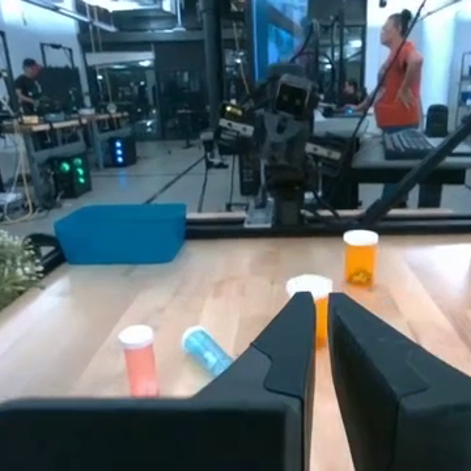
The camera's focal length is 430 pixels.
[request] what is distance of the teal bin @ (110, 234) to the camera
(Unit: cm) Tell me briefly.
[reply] Roughly 63.8 cm.
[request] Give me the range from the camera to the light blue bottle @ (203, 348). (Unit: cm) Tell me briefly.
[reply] Close to 40.0 cm.
